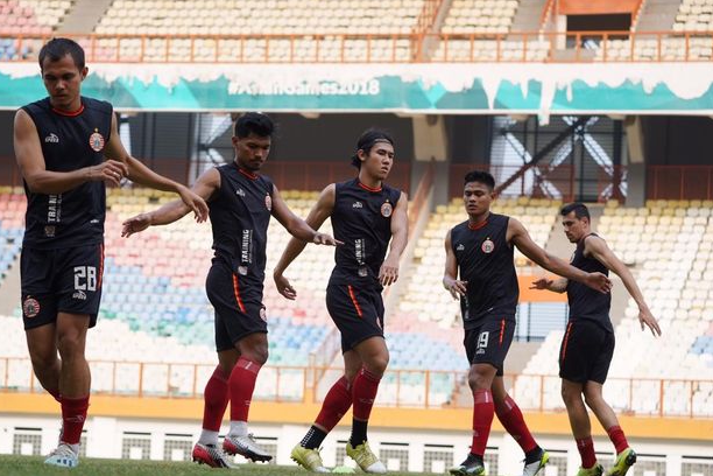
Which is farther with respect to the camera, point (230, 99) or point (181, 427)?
point (230, 99)

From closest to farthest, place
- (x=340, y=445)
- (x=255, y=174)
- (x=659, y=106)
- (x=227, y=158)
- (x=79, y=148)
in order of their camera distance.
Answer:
(x=79, y=148), (x=255, y=174), (x=340, y=445), (x=659, y=106), (x=227, y=158)

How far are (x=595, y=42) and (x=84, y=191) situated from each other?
2443cm

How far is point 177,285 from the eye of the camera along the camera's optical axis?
28.6m

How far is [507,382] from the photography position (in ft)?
80.8

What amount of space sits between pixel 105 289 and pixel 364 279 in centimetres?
1812

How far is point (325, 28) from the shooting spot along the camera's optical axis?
31.6m

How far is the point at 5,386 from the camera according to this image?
2502cm

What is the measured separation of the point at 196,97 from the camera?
30.1 m

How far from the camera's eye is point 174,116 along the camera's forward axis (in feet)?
111

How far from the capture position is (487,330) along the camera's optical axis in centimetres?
1188

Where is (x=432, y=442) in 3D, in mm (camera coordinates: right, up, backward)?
(1153, -3091, -23651)

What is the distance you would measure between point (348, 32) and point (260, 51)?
1.93 meters

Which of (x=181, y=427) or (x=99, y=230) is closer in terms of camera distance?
(x=99, y=230)

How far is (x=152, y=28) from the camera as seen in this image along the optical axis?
32.6m

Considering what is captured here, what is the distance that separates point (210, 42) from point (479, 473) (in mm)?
20908

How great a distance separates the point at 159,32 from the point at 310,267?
262 inches

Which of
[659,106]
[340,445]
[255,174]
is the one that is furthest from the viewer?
[659,106]

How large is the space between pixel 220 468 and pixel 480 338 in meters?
2.47

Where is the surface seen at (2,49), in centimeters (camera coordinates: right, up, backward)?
(-721, 384, -3181)

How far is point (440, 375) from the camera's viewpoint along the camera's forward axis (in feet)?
80.0

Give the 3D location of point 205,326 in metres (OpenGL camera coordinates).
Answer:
(-2.61, -1.52, -27.03)

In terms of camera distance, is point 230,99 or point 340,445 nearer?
point 340,445
